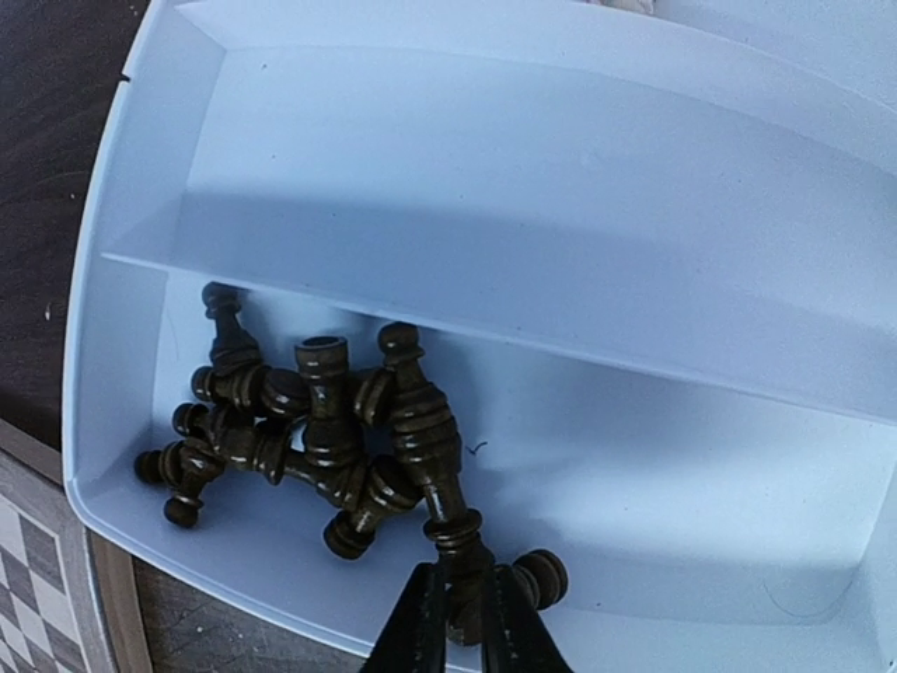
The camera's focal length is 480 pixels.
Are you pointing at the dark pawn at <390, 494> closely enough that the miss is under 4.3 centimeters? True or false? true
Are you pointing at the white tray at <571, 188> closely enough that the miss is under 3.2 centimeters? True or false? false
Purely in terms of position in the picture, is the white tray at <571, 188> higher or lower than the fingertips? higher
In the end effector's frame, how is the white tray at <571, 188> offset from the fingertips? right by 29 millimeters, up by 74 millimeters and forward by 64 millimeters
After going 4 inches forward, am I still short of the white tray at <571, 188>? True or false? false
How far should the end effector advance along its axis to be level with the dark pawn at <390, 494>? 28 millimeters
